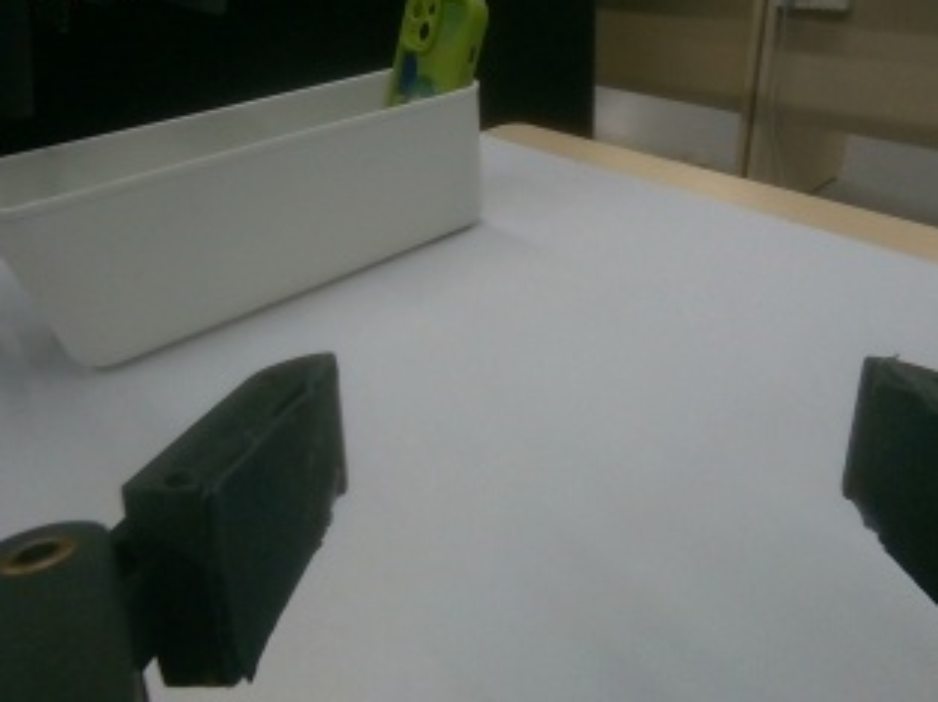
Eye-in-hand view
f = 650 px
How much length does the white bin at (171, 221) have?
(A) 433 millimeters
(B) 89 millimeters
(C) 256 millimeters
(D) 151 millimeters
(C) 256 millimeters
Estimate depth: the phone case at (454, 31).
(A) 879 millimeters
(B) 1875 millimeters
(C) 412 millimeters
(C) 412 millimeters
How much distance separates the camera from the white bin at (171, 221)?
(A) 322 millimeters
(B) 79 millimeters
(C) 160 millimeters
(A) 322 millimeters
